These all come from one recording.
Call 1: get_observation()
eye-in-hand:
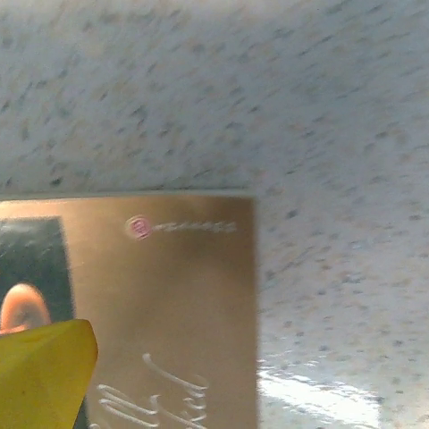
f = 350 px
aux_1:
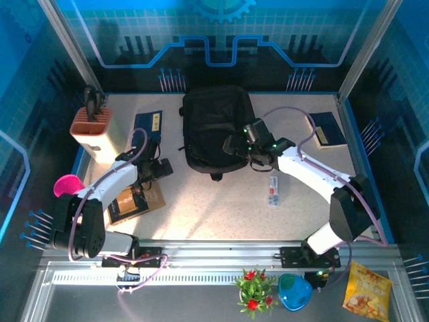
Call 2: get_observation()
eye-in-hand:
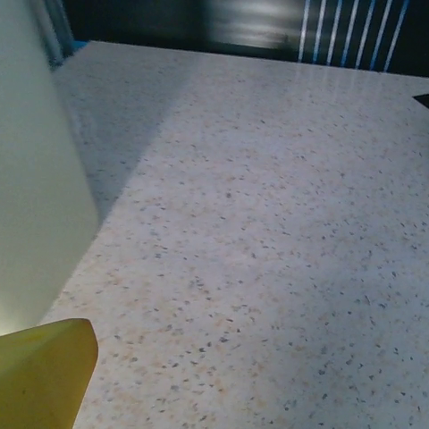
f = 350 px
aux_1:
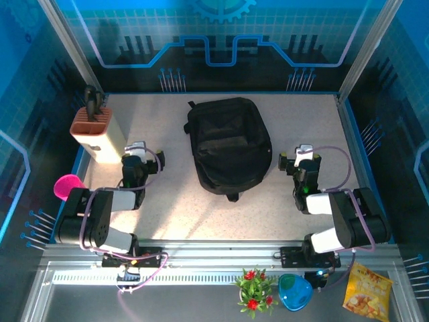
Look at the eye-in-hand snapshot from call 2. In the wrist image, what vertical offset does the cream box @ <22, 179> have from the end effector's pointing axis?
1.5 centimetres up
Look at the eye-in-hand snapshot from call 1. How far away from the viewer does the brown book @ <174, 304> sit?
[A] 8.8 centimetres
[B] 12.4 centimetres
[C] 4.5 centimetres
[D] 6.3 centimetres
B
